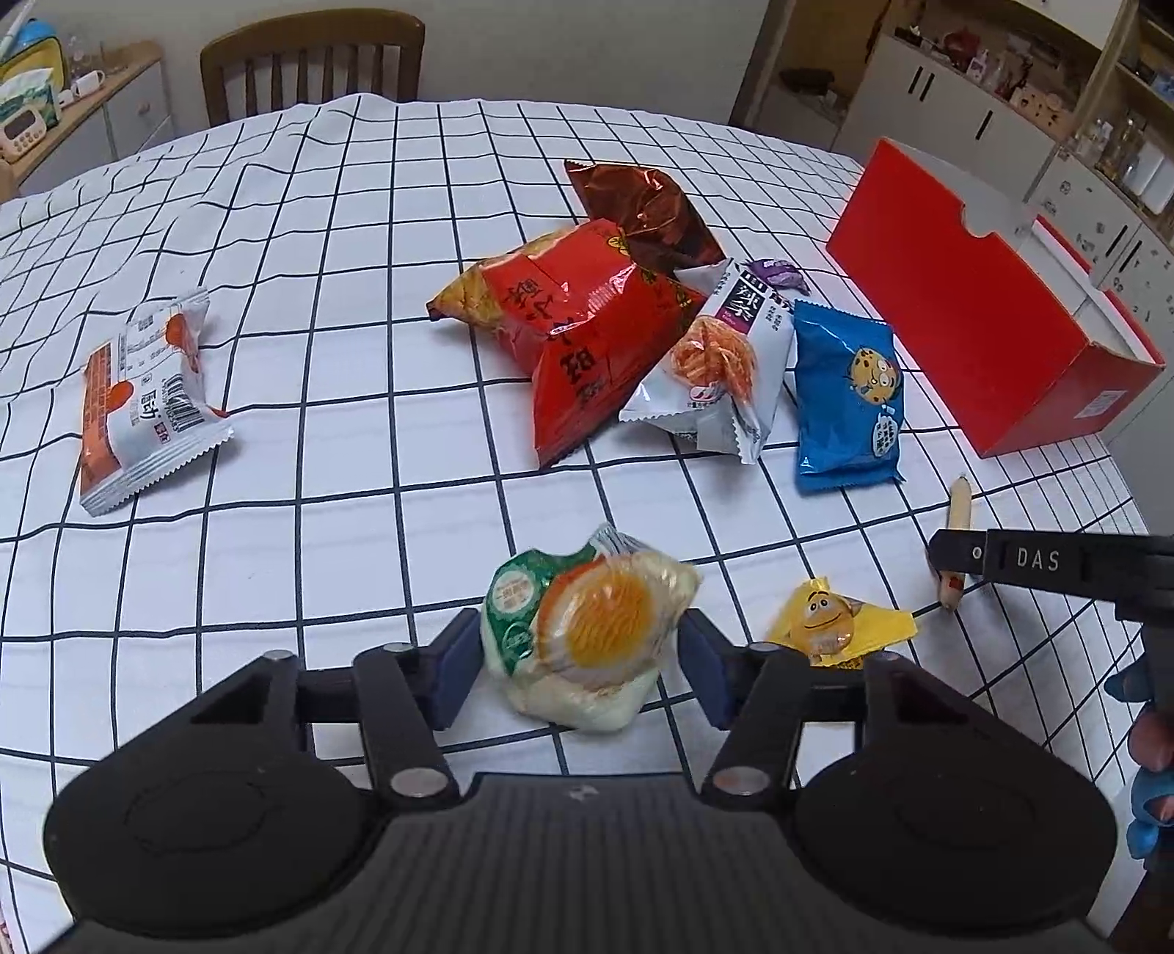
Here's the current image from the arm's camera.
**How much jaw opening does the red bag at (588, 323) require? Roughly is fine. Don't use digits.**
Seventy-two millimetres

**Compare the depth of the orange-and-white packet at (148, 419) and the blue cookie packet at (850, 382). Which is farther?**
The blue cookie packet

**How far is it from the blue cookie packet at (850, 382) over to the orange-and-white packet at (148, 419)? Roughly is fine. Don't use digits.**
Two hundred seventy-six millimetres

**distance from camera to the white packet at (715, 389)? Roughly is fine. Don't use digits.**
One hundred ninety-two millimetres

